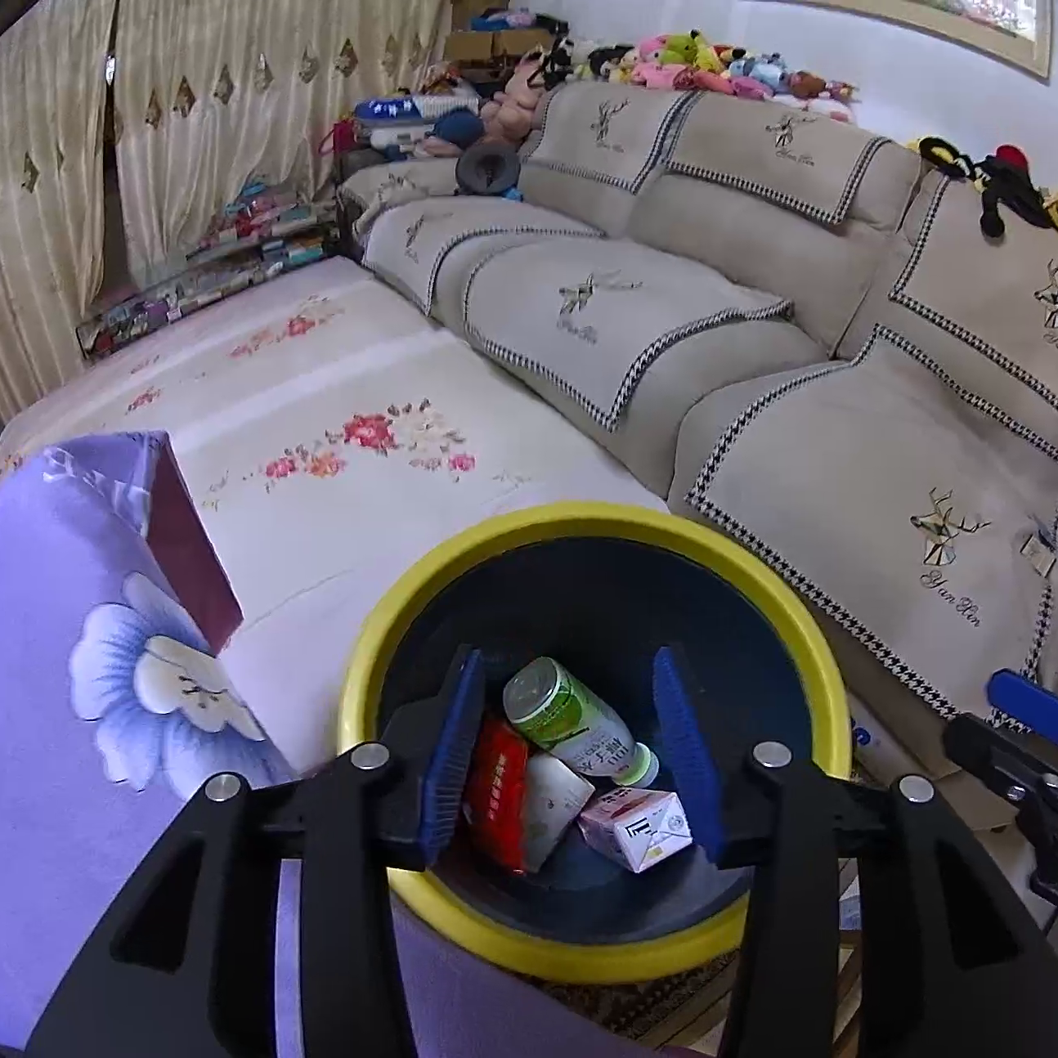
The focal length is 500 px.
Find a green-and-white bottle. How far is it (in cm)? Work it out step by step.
Pixel: (567, 720)
Opposite edges: (556, 757), (604, 701)
Span in pixels = sqrt((604 - 556)^2 + (757 - 701)^2) = 74 px
Physical span: about 5.2 cm
Distance from the camera = focal length * physical span / span in pixels = 500 * 5.2 / 74 = 35.1 cm
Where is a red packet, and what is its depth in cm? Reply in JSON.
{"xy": [496, 785], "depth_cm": 30.7}
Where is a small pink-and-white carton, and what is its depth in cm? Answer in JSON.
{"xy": [638, 827], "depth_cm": 25.4}
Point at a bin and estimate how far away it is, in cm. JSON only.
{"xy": [437, 596], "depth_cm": 24.2}
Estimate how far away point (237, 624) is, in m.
0.443
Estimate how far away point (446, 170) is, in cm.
147.1
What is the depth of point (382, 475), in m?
0.947
